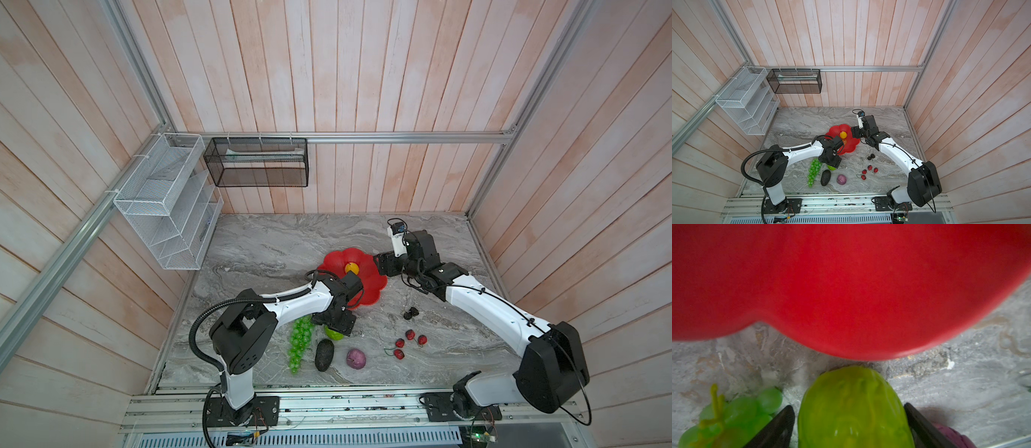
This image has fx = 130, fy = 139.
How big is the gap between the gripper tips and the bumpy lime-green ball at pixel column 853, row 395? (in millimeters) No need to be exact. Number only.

37

